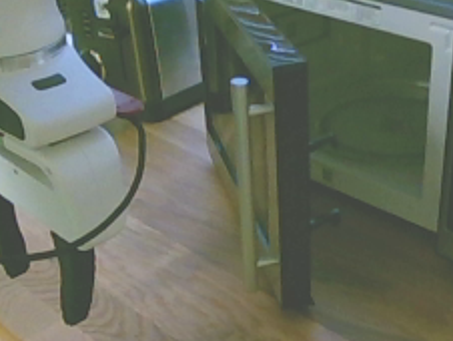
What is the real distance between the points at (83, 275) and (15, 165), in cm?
9.6
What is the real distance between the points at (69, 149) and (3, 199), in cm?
15.6
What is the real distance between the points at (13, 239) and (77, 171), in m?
0.18
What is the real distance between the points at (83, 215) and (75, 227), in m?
0.01
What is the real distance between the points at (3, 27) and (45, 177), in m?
0.10
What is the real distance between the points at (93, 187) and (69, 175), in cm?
1.9
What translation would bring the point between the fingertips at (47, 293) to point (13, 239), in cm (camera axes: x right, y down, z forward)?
-2.9, -4.3, 0.5
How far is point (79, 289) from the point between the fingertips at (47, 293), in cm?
6.2
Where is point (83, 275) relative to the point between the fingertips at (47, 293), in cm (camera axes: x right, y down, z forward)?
4.5, -2.0, -5.1
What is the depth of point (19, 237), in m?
0.65
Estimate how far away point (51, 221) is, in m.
0.54
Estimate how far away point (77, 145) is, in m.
0.50
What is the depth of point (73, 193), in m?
0.50
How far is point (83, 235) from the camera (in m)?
0.51
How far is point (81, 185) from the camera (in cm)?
50.2
